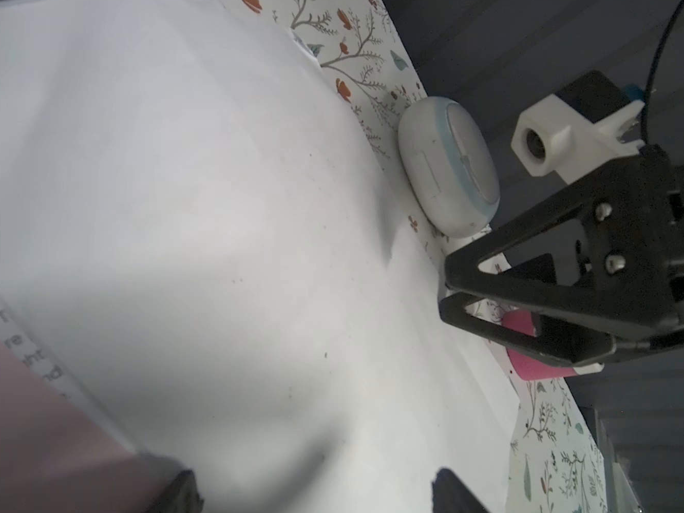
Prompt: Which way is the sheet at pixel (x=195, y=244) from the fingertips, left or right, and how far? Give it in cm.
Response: left 4.0

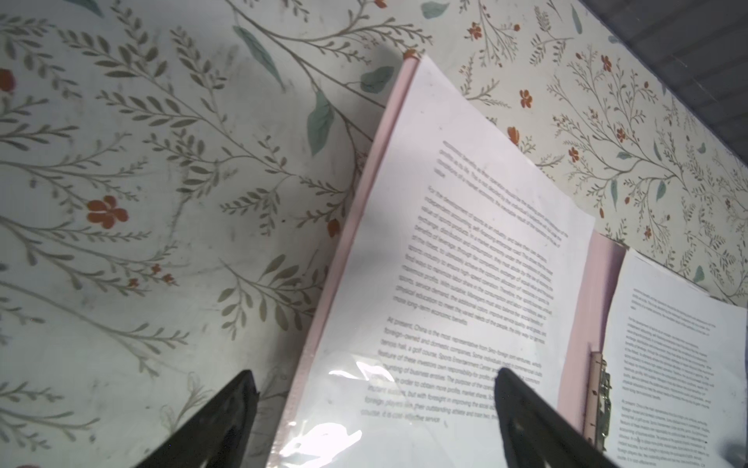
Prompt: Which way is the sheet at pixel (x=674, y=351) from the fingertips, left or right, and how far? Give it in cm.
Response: right 31.6

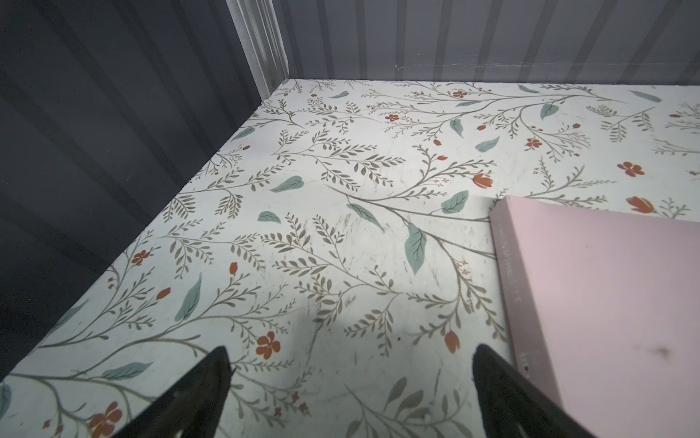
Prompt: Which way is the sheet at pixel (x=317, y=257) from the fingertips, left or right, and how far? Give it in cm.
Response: left 2.3

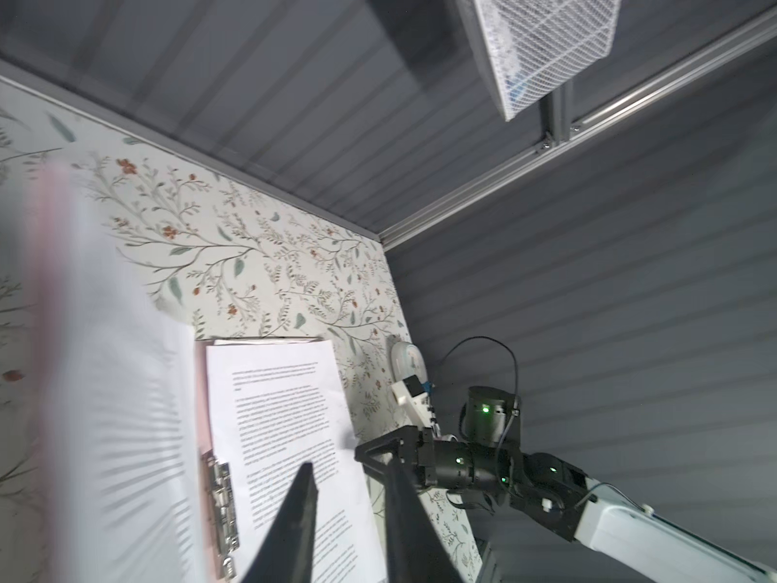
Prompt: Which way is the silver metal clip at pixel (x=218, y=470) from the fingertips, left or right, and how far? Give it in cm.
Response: left 12.1

